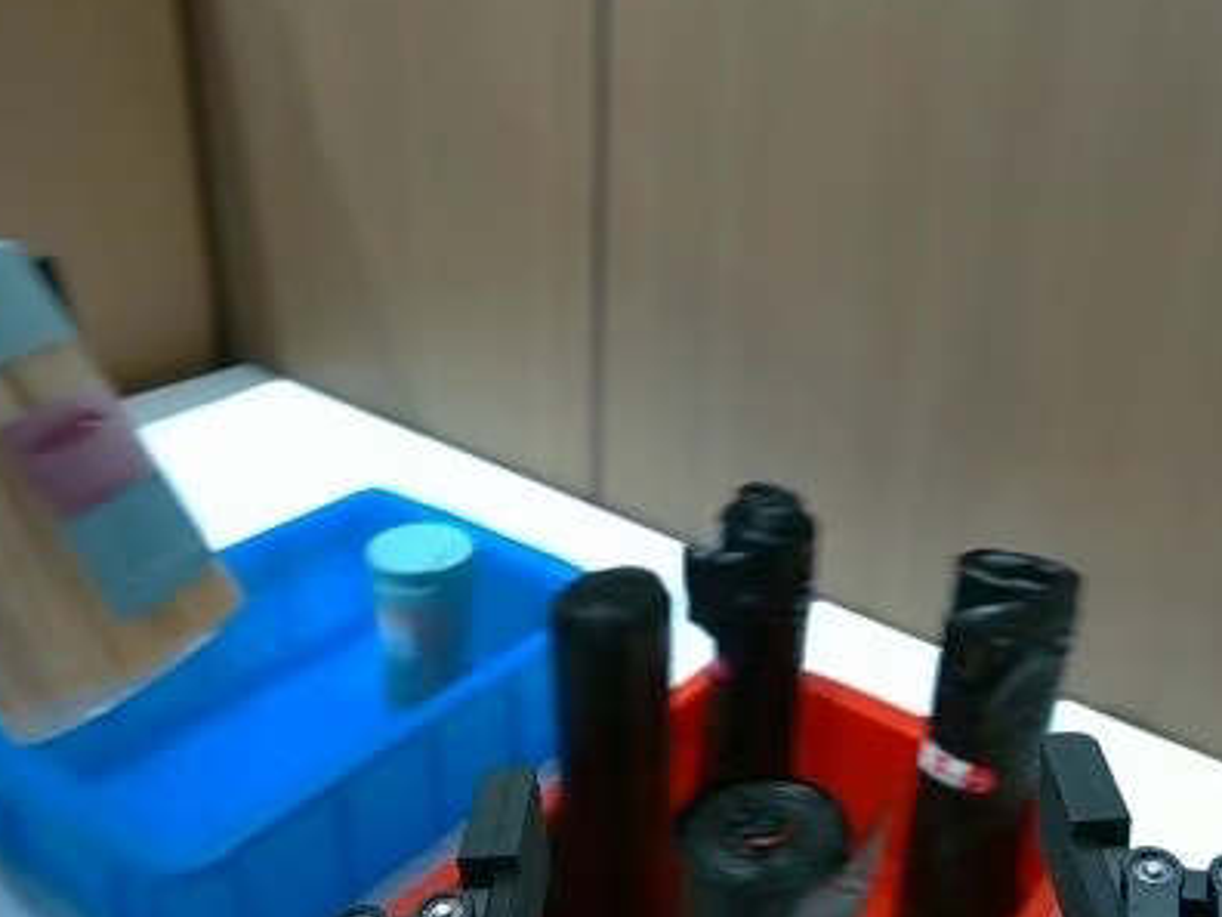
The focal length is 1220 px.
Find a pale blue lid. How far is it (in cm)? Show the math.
Pixel: (415, 557)
Edge pixels: (368, 555), (470, 555)
Size in pixels = 470 - 368 = 102 px
True size ≈ 4.6 cm
Distance from the camera = focal length × true size / size in pixels = 1220 × 4.6 / 102 = 55.0 cm
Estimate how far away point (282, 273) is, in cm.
91.5
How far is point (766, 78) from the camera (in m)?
0.64
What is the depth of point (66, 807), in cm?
41.8
